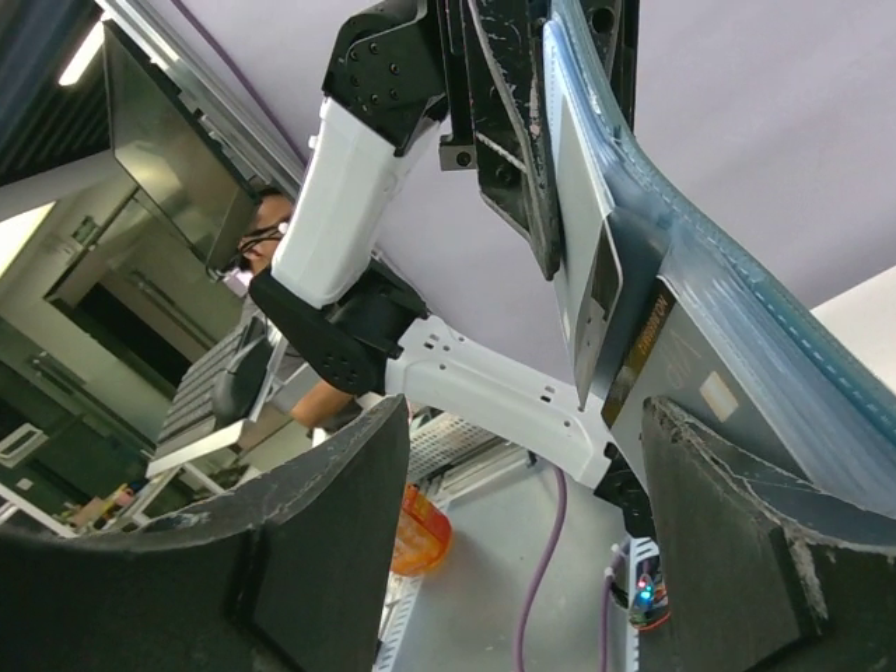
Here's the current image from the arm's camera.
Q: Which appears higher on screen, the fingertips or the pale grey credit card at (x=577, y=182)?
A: the pale grey credit card at (x=577, y=182)
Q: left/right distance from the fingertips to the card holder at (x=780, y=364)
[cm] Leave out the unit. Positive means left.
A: -4.6
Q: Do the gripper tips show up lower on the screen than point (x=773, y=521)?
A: no
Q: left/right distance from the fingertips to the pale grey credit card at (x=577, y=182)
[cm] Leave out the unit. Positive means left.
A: -1.3
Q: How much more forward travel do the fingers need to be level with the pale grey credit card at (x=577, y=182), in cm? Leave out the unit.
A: 4.3
